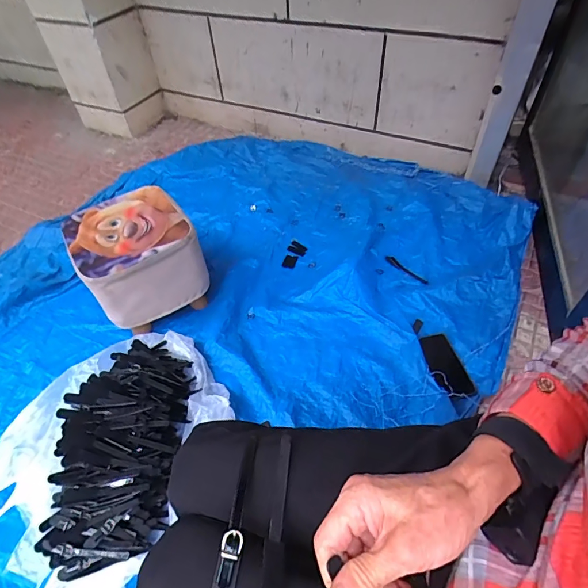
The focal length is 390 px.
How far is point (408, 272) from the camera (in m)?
1.061
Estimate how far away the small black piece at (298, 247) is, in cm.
115.1
